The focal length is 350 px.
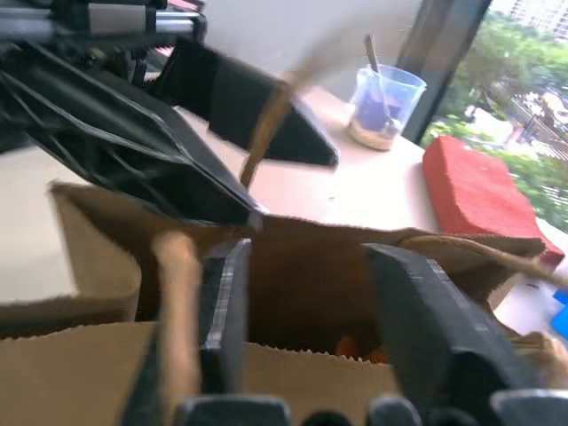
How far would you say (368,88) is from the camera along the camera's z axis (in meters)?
0.543

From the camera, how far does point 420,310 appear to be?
6.9 cm

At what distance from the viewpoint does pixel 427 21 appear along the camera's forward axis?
27.50 inches

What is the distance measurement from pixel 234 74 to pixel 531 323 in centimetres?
32.8

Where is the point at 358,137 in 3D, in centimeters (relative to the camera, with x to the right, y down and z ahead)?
(12.9, -12.6, 57.7)

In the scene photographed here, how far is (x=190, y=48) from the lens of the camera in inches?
5.40

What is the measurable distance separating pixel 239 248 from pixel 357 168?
1.449ft

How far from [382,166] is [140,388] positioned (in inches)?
20.24

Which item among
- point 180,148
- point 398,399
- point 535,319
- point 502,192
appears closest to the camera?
point 398,399

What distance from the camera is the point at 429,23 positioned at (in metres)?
0.703

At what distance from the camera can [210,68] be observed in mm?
139

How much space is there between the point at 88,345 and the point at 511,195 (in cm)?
47.9

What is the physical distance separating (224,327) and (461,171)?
46.7 centimetres

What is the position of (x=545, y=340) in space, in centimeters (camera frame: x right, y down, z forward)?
(7.7, 3.7, 10.2)

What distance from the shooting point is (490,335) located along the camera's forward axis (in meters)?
0.062

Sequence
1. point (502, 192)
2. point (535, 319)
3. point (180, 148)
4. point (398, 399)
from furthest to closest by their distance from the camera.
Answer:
1. point (502, 192)
2. point (535, 319)
3. point (180, 148)
4. point (398, 399)

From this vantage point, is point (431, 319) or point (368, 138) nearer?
point (431, 319)

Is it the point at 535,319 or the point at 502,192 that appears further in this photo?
the point at 502,192

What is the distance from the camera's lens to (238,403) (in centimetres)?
4.9

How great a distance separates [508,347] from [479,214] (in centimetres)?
36.1

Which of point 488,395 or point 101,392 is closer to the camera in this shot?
point 488,395

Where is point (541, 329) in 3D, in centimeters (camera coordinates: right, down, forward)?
(22.7, 10.1, 30.3)

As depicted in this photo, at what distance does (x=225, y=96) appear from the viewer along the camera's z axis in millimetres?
142
